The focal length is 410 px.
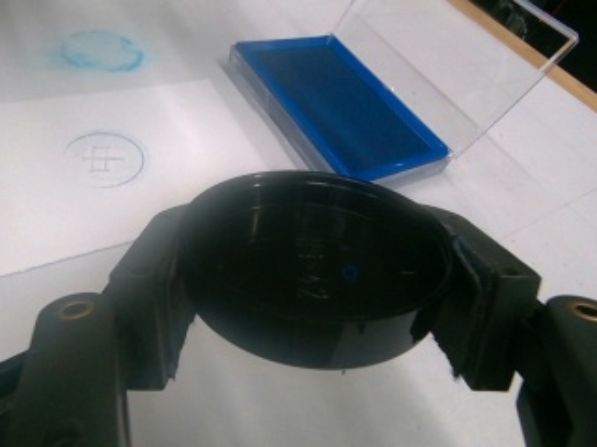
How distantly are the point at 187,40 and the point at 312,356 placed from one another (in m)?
0.27

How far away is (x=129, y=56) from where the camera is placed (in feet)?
0.82

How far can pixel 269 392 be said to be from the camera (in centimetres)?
15.1

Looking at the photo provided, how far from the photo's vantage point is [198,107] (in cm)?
23.9

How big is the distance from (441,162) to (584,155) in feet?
0.53

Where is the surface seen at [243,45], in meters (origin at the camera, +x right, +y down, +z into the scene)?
(-0.037, -0.118, 0.266)

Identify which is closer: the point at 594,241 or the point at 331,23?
the point at 594,241

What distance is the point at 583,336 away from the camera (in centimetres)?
6.2

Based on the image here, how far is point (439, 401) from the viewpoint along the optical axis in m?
0.17

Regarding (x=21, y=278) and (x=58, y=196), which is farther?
(x=58, y=196)

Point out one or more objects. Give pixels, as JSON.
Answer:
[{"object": "cap", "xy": [316, 270]}]

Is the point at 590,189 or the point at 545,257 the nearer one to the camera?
the point at 545,257

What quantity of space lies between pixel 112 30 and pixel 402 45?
218 millimetres

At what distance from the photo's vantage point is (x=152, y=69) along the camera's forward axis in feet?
0.82

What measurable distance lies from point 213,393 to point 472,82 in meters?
0.27

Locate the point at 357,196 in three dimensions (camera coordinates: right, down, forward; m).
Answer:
(0.017, -0.008, 0.121)

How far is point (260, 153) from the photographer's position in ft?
0.75

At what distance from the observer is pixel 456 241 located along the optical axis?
0.09 m
